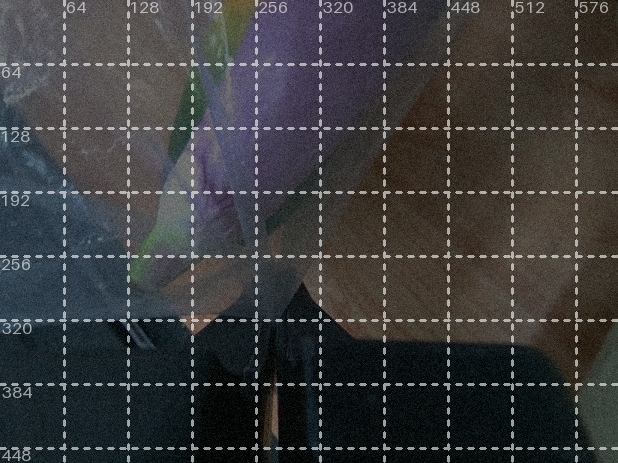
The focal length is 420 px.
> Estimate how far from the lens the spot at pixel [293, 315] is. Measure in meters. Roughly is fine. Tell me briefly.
It's 0.10 metres away.
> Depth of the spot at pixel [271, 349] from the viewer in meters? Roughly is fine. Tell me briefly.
Roughly 0.09 metres.
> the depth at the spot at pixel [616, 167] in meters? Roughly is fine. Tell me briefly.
Roughly 0.16 metres from the viewpoint.
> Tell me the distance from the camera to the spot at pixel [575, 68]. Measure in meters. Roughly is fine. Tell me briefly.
Roughly 0.16 metres.
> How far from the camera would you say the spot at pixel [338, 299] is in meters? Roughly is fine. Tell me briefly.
Maybe 0.19 metres.
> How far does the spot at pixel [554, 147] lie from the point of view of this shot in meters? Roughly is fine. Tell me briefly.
Its depth is about 0.17 metres.
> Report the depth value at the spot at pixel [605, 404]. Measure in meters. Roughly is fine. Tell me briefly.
0.12 metres from the camera.
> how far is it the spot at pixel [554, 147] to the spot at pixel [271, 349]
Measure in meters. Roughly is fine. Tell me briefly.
approx 0.14 metres
